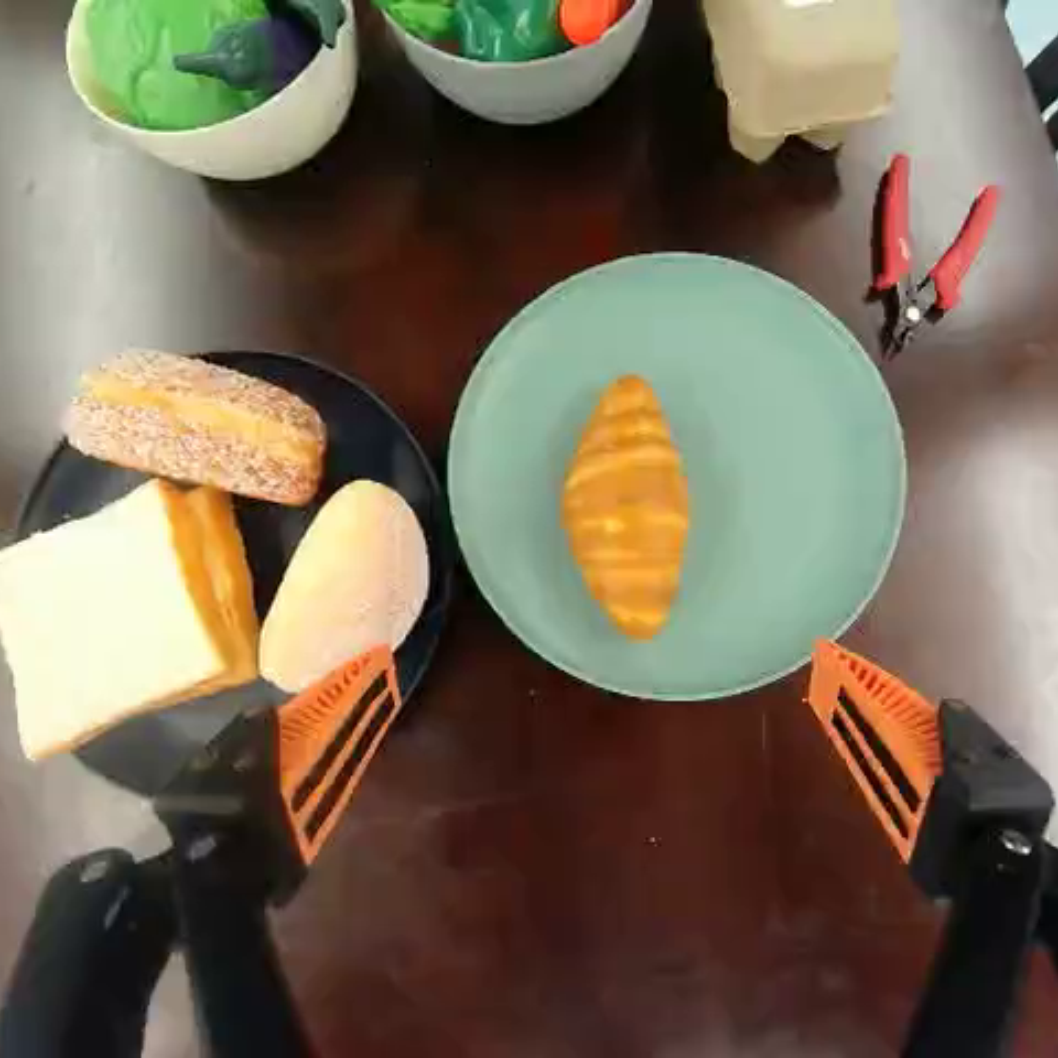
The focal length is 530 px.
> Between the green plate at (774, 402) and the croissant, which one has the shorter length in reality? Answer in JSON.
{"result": "croissant"}
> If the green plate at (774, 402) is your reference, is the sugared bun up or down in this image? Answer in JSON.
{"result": "down"}
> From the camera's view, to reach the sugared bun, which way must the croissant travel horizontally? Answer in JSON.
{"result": "left"}
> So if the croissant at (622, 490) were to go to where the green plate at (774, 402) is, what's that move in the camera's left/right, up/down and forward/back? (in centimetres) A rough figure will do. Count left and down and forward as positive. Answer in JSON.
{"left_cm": -9, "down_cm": -6, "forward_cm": 5}
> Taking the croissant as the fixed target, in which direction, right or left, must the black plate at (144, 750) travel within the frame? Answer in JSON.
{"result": "right"}
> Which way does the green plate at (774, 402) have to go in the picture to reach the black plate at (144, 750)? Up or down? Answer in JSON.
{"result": "down"}
